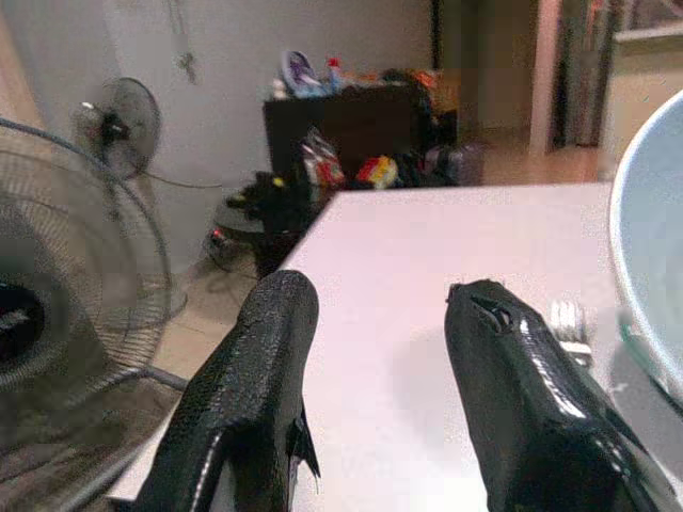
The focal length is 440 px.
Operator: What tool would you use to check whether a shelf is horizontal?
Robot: A spirit level
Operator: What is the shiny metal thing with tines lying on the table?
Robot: A fork
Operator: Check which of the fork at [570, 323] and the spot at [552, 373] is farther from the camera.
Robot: fork at [570, 323]
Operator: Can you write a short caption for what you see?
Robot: Two black gripper fingers reach over a white table in a room with fans and a cluttered dark cabinet.
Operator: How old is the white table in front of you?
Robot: I can't tell the table's age from a photo.
